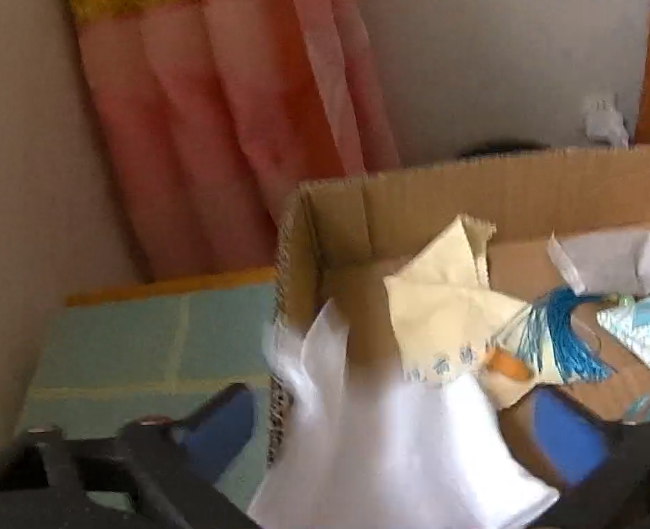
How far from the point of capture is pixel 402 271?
29.8cm

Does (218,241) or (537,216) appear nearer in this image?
(537,216)

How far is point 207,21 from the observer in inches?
18.53

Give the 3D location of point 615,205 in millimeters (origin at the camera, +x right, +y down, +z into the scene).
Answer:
(186, -39, 294)

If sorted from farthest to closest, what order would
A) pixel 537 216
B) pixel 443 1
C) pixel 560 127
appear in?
pixel 560 127
pixel 443 1
pixel 537 216

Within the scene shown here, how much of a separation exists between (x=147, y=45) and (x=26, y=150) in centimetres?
16.9

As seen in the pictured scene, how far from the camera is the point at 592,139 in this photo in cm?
102.1

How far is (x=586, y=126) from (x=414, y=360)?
98.5 cm

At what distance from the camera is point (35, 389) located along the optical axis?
0.297 metres

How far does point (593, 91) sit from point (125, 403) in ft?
3.492

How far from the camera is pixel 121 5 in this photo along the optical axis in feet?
1.469

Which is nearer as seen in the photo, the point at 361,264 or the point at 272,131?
the point at 361,264

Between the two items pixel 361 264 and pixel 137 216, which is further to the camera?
pixel 137 216

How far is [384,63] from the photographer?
35.79 inches

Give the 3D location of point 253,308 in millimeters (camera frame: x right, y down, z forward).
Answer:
(-45, 27, 320)

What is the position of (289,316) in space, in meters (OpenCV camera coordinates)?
(-0.015, 0.022, 0.219)

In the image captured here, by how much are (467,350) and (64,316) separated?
281mm

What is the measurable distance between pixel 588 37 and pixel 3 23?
0.999m

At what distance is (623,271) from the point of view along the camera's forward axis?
24.6 cm

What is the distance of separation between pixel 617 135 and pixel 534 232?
862mm

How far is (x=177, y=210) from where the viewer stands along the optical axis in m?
0.576

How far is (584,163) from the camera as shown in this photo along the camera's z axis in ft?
0.908

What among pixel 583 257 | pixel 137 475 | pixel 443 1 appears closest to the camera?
pixel 137 475
